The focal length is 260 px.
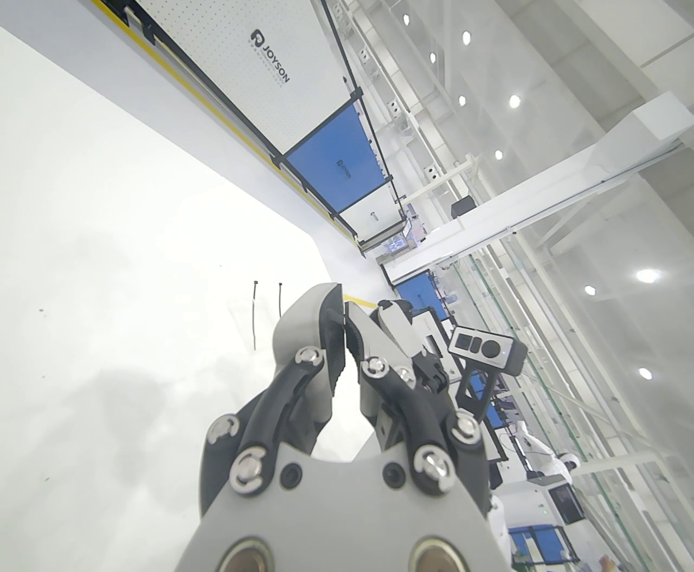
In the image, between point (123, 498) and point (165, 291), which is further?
point (165, 291)

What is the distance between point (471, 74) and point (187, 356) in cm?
461.5

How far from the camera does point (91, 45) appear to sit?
931 mm

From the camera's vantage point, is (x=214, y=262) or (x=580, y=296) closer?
(x=214, y=262)

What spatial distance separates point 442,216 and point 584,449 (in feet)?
13.607

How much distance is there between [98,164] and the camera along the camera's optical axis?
25.8 centimetres

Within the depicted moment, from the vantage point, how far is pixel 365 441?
0.509 m

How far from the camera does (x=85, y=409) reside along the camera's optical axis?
0.581ft

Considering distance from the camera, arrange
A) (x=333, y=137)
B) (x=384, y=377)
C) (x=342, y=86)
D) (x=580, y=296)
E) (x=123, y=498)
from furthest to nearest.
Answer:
1. (x=580, y=296)
2. (x=333, y=137)
3. (x=342, y=86)
4. (x=123, y=498)
5. (x=384, y=377)

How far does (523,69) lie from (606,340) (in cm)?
335.0

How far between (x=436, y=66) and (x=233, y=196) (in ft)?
16.863

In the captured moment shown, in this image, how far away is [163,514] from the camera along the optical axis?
191mm

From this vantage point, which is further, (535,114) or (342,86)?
(535,114)

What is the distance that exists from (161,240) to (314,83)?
1873mm

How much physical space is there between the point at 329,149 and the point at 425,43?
3.612m

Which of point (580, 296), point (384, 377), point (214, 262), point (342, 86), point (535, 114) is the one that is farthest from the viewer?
point (580, 296)

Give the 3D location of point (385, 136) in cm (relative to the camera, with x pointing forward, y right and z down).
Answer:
(403.1, 75.1, -259.5)

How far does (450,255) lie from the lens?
2.811 m

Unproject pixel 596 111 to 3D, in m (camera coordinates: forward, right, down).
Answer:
(2.020, 2.243, -1.629)

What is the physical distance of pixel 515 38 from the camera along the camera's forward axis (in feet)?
7.844

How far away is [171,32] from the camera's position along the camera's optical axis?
49.98 inches

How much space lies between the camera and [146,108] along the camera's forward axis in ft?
3.569

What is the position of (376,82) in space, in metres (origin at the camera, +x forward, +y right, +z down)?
(4.014, 0.607, -3.492)
